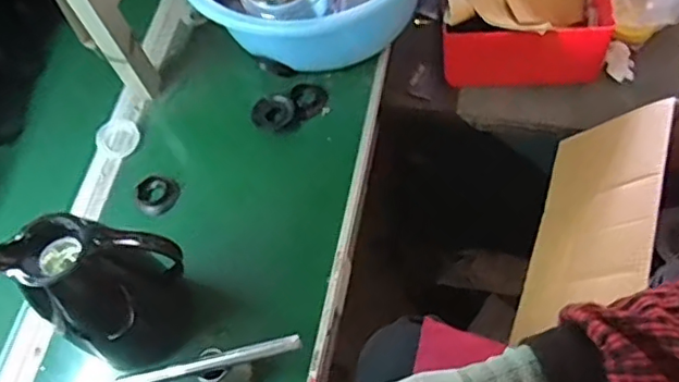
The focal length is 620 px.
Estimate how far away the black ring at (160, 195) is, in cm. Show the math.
Edge pixels: (134, 194), (180, 194)
Real size ≈ 6.5 cm
Apparent size = 180 − 134 = 46 px
Distance from the camera = focal length × real size ÷ apparent size = 620 × 6.5 ÷ 46 = 87.6 cm
